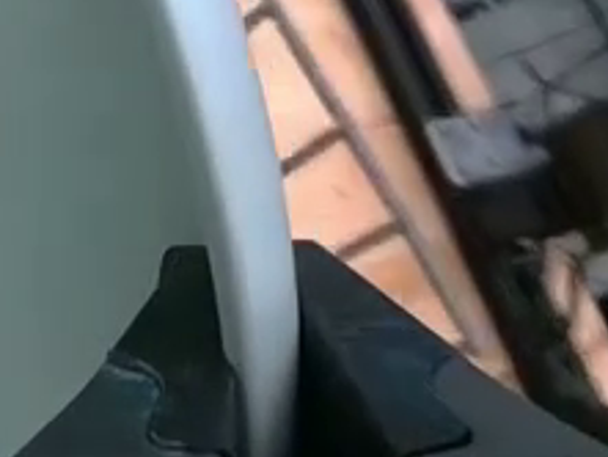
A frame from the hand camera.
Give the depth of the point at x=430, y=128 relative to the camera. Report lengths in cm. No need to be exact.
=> In camera coordinates, the point at x=430, y=128 has a depth of 68 centimetres.
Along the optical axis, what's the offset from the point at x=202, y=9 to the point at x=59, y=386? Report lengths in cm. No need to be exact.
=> The offset in depth of the point at x=59, y=386 relative to the point at x=202, y=9 is 7 centimetres.
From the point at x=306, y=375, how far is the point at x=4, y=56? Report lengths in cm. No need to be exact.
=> The estimated distance from the point at x=4, y=56 to the point at x=306, y=375 is 8 centimetres.
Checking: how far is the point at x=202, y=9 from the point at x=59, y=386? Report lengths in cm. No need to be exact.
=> In the real scene, the point at x=202, y=9 and the point at x=59, y=386 are separated by 9 centimetres, point to point.
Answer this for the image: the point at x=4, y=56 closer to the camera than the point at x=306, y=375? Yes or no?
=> No
